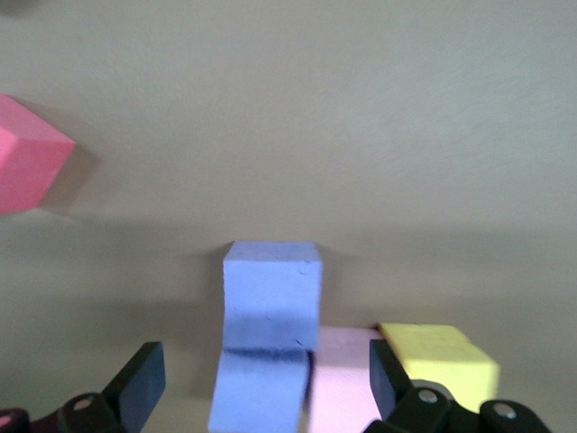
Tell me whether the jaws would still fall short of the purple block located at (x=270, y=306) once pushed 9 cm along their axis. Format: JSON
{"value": false}
